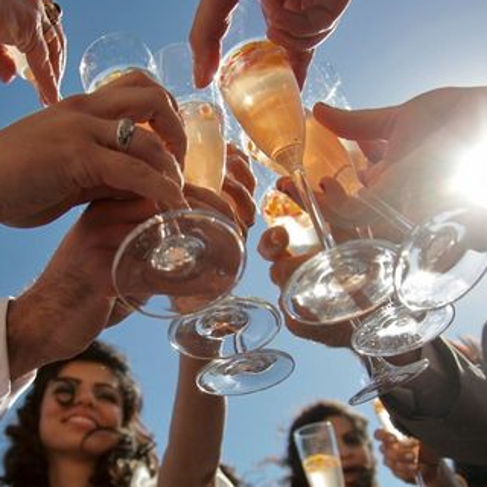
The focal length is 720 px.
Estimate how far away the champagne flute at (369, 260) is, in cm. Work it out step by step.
Edges: (286, 86), (446, 330)
Physical size ≈ 21.4 cm
Size in pixels = sqrt((446 - 286)^2 + (330 - 86)^2) = 292 px
Depth = focal length * physical size / size in pixels = 720 * 21.4 / 292 = 52.8 cm
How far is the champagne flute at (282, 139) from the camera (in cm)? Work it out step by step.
Edges: (267, 39), (349, 322)
Physical size ≈ 19.5 cm
Size in pixels = sqrt((349 - 267)^2 + (322 - 39)^2) = 295 px
Depth = focal length * physical size / size in pixels = 720 * 19.5 / 295 = 47.6 cm
